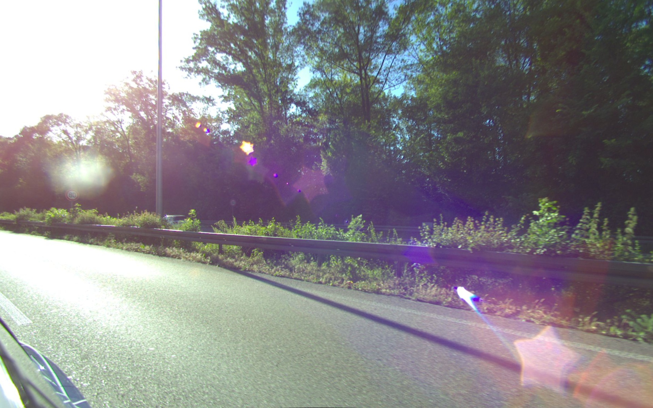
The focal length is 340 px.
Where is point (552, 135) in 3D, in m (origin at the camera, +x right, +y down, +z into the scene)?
(12.68, -3.63, 18.65)

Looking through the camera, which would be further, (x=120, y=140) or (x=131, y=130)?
(x=120, y=140)

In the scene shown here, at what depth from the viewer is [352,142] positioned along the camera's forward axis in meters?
27.1

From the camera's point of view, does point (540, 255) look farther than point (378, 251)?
No

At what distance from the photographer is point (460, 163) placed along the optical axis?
22621mm

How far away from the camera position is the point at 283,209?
109 ft

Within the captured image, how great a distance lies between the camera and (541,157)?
18.5 metres

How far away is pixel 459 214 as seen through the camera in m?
22.1

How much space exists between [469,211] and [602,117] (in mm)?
8154

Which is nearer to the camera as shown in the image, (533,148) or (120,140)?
(533,148)

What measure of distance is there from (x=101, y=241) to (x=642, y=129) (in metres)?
25.5

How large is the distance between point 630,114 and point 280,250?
22.6 metres

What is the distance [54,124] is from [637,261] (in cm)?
9344

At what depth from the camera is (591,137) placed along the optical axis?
685 inches

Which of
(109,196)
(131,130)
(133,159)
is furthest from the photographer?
(133,159)

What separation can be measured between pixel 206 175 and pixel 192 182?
6049 millimetres

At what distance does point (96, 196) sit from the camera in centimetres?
5545

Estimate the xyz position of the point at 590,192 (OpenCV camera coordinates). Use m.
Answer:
(14.36, -0.54, 18.11)

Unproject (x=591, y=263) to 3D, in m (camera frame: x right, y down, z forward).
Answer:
(3.48, 0.76, 4.36)

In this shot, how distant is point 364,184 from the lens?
26924mm

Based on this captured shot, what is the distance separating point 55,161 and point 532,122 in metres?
88.7

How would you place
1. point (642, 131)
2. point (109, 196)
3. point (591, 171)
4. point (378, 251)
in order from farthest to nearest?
point (109, 196)
point (591, 171)
point (642, 131)
point (378, 251)

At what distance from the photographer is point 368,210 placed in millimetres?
26270
